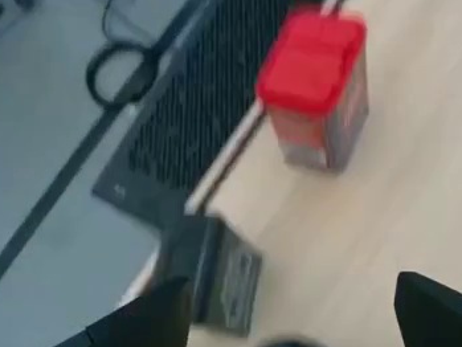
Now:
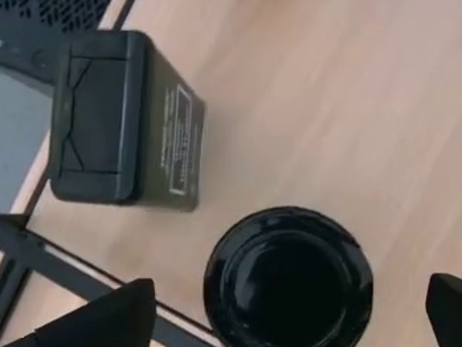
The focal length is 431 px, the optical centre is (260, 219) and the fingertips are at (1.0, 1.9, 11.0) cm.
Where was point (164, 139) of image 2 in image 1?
[225, 285]
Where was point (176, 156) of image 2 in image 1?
[234, 295]
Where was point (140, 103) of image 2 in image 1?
[211, 263]
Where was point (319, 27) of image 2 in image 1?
[354, 204]
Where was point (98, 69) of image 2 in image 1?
[186, 242]
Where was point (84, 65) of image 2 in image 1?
[177, 239]
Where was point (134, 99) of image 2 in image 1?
[207, 261]
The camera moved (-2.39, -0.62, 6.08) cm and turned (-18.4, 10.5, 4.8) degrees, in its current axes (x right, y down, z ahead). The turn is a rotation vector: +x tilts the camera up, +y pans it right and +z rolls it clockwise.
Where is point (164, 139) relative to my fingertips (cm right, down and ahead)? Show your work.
Match in image 1: (225, 285)
Lens distortion: small
With the camera's turn undone = (225, 285) rotated by (18.4, -10.5, -4.8) degrees = (143, 151)
Disparity in x = 143 − 164 = -21 px
Pixels from centre = 143 − 260 = -117 px
Depth = (focal length × move right − pixels from centre × move ahead) / disparity = (431 × (-2.39) − (-117) × 6.08) / (-21) = (-1030.09 − (-711.36)) / (-21) = -318.73 / (-21) = 15.2 cm
Right of the camera = (x − centre x) × depth / focal length = (164 − 260) × 15.2 / 431 = -3.4 cm
Down from the camera = (y − centre y) × depth / focal length = (139 − 219) × 15.2 / 431 = -2.8 cm
From the fingertips = (right, down, depth) − fingertips = (-3.4, -2.8, 15.2) − (1.0, 1.9, 11.0) = (-4.4, -4.7, 4.2) cm
Would closing now pinch that exact spot? no
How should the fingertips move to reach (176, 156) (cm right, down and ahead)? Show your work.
Match in image 1: (234, 295)
Lens distortion: small
With the camera's turn undone = (234, 295) rotated by (18.4, -10.5, -4.8) degrees = (153, 161)
Disparity in x = 153 − 176 = -23 px
Pixels from centre = 153 − 260 = -107 px
Depth = (focal length × move right − pixels from centre × move ahead) / disparity = (431 × (-2.39) − (-107) × 6.08) / (-23) = (-1030.09 − (-650.56)) / (-23) = -379.53 / (-23) = 16.5 cm
Right of the camera = (x − centre x) × depth / focal length = (176 − 260) × 16.5 / 431 = -3.2 cm
Down from the camera = (y − centre y) × depth / focal length = (156 − 219) × 16.5 / 431 = -2.4 cm
From the fingertips = (right, down, depth) − fingertips = (-3.2, -2.4, 16.5) − (1.0, 1.9, 11.0) = (-4.2, -4.3, 5.5) cm
Would closing now pinch that exact spot? no
